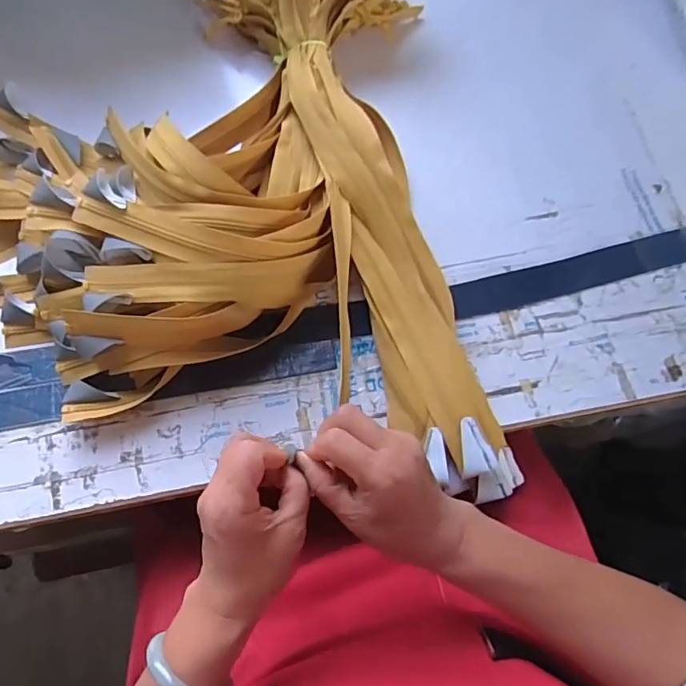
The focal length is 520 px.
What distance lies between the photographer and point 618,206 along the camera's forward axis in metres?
0.600

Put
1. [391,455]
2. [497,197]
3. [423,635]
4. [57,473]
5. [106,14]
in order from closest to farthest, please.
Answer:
[391,455], [423,635], [57,473], [497,197], [106,14]

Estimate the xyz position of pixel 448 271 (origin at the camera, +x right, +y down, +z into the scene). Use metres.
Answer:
(0.110, -0.074, 0.572)

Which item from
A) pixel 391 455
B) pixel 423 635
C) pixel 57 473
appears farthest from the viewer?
pixel 57 473

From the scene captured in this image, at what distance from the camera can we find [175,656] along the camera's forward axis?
32.4 centimetres

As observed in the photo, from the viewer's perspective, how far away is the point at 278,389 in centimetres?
49.8

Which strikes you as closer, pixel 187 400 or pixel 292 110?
pixel 187 400

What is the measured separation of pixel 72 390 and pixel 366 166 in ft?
1.163

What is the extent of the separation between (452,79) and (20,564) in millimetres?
1222

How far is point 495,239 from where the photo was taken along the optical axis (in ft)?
1.935

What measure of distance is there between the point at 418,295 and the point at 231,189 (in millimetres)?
203

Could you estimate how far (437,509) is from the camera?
0.344 metres

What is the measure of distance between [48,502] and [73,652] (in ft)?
2.647

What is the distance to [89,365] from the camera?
0.469 m

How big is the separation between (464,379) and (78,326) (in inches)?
14.03

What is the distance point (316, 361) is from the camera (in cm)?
51.1

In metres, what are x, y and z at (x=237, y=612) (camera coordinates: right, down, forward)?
(-0.071, 0.181, 0.328)

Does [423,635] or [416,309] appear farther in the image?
[416,309]

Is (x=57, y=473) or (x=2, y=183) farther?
(x=2, y=183)

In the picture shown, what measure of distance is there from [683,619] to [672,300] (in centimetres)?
32.3

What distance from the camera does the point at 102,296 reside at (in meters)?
0.446

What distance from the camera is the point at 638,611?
348 mm

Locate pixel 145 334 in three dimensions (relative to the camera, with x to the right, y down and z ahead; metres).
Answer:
(-0.178, -0.006, 0.449)
